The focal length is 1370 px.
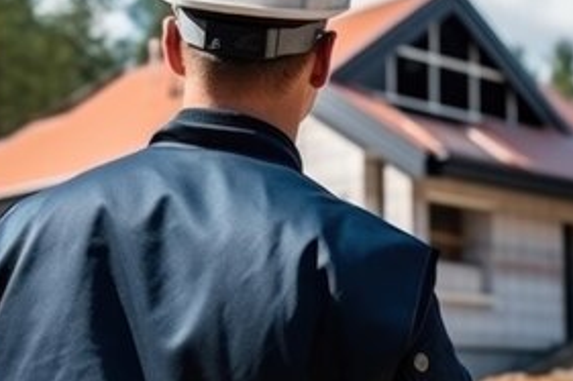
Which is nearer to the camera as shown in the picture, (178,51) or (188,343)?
(188,343)

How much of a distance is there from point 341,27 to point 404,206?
4.78 m

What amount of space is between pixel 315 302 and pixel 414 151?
53.0 ft

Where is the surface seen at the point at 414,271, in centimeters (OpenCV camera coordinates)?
(14, 9, 152)

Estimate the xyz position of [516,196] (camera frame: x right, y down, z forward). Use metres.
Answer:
(3.33, 0.09, 19.73)

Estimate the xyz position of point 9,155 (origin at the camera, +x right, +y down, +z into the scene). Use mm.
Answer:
(-5027, -624, 25006)

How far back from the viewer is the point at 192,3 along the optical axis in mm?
1747

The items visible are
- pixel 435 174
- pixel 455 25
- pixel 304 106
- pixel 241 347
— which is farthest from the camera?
pixel 455 25

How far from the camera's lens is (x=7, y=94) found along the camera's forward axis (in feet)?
135

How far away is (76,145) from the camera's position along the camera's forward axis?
22942mm

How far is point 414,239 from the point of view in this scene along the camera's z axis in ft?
5.01

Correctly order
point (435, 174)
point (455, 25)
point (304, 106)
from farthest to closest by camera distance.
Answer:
point (455, 25) → point (435, 174) → point (304, 106)

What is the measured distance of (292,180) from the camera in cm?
161

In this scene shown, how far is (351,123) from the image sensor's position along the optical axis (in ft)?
60.5

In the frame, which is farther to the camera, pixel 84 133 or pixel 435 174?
pixel 84 133

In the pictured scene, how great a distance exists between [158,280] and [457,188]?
1754 centimetres

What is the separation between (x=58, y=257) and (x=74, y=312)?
0.08m

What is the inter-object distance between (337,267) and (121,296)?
271 mm

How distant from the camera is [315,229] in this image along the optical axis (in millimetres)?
1518

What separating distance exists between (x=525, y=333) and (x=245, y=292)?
60.7 ft

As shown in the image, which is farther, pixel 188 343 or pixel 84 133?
pixel 84 133

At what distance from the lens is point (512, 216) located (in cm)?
1973

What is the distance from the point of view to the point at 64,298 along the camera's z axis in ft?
5.33
